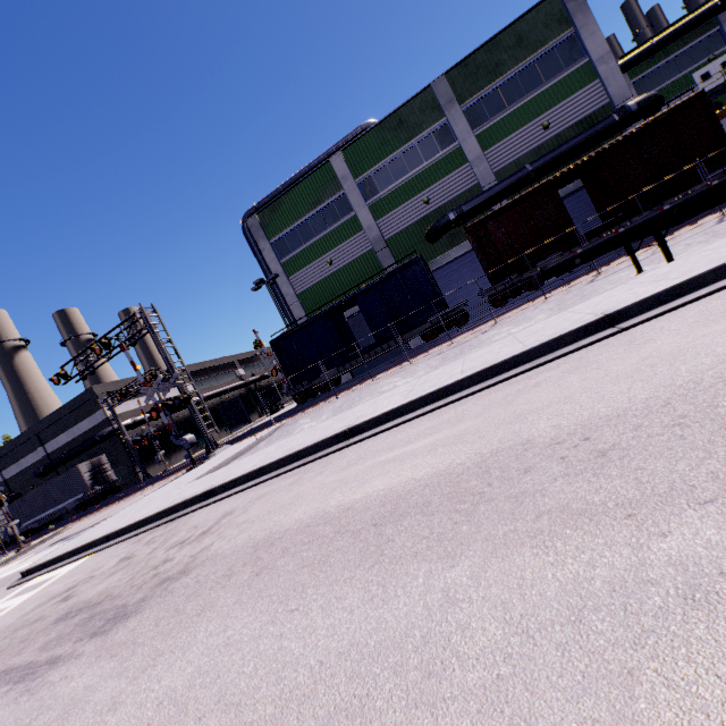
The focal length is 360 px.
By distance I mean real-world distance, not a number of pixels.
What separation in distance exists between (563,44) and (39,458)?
5966 centimetres

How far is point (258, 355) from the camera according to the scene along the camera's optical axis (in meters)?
64.0

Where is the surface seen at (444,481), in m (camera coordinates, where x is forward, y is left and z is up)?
(3.51, -0.78, -1.15)

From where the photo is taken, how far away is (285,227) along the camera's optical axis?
27906 millimetres

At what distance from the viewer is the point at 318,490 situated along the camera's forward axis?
17.3 feet

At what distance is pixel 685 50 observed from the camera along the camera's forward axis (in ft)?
104

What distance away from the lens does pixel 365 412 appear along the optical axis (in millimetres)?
8422

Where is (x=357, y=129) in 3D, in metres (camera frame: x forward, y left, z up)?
(25.94, 0.36, 16.66)

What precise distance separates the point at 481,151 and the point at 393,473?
2489 cm

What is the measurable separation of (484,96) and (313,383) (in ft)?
69.5

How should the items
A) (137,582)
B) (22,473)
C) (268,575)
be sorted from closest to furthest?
(268,575)
(137,582)
(22,473)

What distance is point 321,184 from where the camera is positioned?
26578 mm

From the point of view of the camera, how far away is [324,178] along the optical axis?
26438mm

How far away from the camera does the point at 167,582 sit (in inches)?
182

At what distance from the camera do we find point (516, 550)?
7.00 ft

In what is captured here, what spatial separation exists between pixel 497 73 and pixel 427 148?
563cm

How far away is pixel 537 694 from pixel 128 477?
4492 cm

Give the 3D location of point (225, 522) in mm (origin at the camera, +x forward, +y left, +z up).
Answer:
(6117, 2323, -2686)

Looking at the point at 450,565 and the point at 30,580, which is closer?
the point at 450,565

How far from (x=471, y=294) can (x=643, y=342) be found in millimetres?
21326

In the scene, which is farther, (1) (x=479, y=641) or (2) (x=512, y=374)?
(2) (x=512, y=374)

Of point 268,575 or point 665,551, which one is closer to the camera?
point 665,551

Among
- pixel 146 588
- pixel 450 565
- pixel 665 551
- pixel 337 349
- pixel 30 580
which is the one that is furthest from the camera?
pixel 337 349
